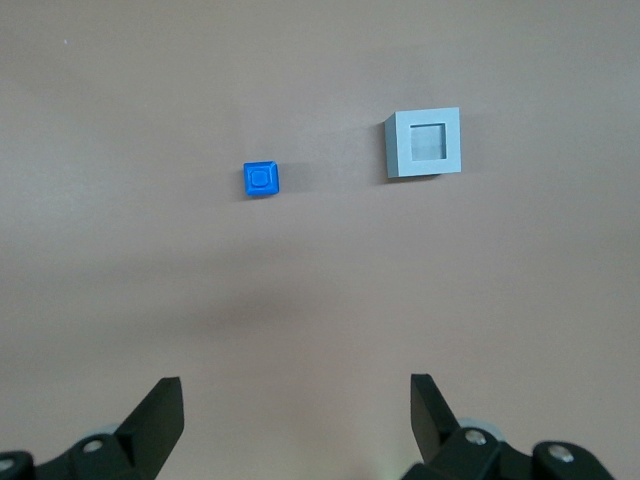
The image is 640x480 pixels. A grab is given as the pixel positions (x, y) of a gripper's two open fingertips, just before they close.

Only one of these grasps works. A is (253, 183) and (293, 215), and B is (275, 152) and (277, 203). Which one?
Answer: B

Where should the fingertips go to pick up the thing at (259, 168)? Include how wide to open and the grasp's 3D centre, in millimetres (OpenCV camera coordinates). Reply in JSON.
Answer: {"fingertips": [[240, 180], [285, 177]], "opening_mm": 67, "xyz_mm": [-92, -93, 580]}

